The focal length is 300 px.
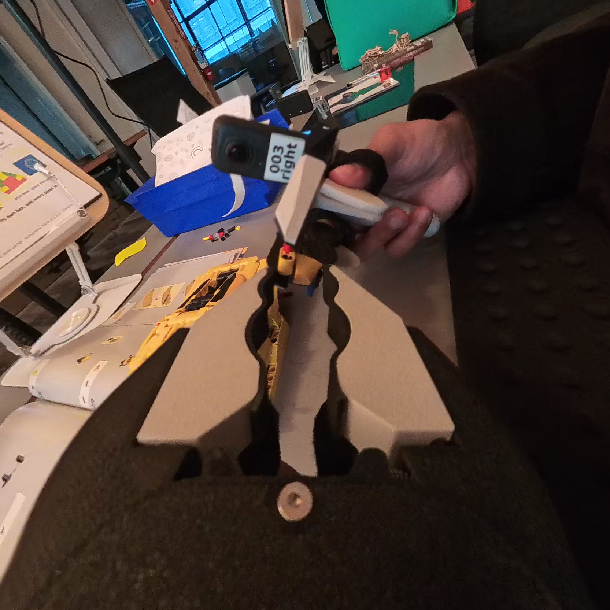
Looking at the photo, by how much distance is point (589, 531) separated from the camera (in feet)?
0.377

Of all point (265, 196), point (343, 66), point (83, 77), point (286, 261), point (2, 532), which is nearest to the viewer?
point (286, 261)

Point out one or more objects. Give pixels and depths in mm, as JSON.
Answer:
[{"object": "blue bin", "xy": [198, 197], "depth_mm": 520}, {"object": "open instruction booklet", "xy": [77, 359], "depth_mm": 342}, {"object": "green bin", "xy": [389, 1], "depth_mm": 949}]

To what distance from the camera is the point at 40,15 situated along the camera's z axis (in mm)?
3322

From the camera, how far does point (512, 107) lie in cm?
19.8

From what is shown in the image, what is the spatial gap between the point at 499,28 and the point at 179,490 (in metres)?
1.337

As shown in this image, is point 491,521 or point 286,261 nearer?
point 491,521

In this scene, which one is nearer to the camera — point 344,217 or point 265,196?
point 344,217

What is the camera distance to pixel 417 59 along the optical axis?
810 millimetres

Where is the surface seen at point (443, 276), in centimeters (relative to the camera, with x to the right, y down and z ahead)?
(11.7, -2.5, 25.2)

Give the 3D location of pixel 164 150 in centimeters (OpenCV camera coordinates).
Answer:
(-29.5, -32.4, 60.4)

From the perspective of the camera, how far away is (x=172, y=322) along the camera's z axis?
248 millimetres

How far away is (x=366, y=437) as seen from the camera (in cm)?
7.0

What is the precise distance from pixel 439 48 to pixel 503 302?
3.138ft

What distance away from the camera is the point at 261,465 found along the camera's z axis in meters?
0.198

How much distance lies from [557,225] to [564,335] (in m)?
0.100

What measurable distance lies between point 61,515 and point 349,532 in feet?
0.162

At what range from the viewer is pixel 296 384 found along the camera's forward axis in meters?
0.239
